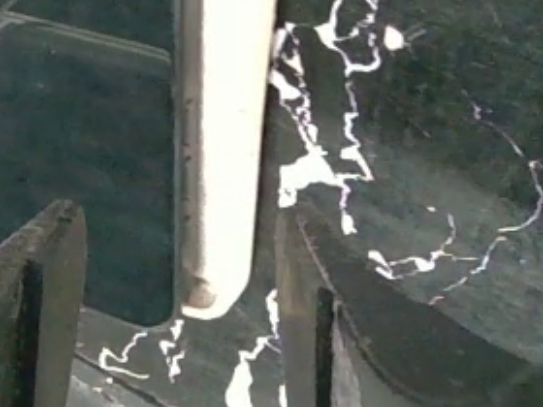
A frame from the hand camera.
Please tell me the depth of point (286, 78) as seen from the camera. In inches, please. 6.9 in.
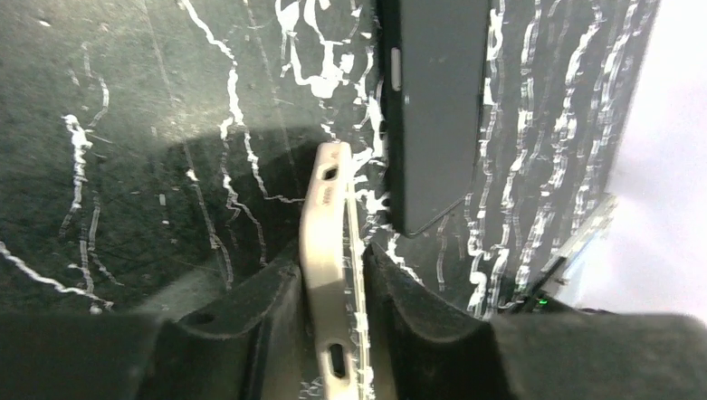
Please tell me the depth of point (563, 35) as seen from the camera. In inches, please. 12.2 in.
